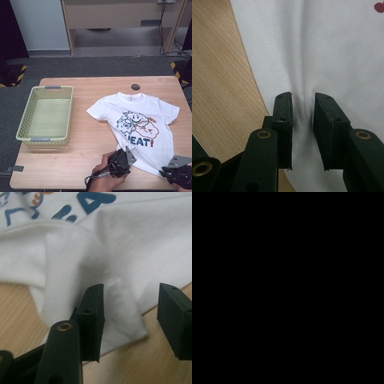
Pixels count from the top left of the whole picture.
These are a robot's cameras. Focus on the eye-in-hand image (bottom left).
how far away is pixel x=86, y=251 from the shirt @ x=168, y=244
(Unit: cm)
Best guess: 6.8 cm.
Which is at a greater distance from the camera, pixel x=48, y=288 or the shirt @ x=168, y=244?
That's the shirt @ x=168, y=244.
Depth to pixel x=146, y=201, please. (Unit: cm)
Somewhere near 14.0 cm.
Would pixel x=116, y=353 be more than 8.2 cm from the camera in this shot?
yes
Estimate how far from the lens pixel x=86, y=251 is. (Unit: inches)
4.0 in, roughly.
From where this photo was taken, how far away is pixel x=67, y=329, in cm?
Pixel x=67, y=329 sits about 6.7 cm away.
